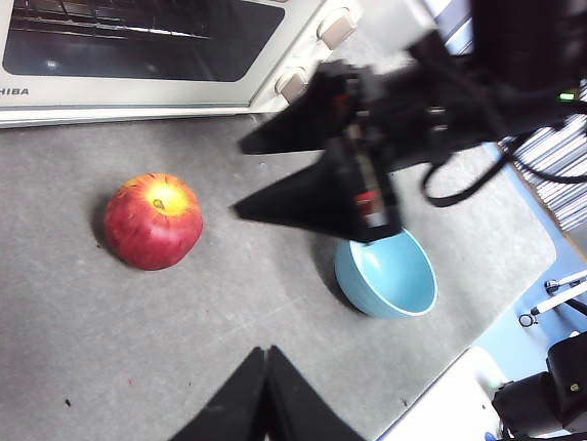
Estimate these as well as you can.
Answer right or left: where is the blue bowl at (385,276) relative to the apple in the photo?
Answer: right
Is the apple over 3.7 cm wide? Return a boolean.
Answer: True
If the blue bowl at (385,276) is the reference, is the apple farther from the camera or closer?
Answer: closer
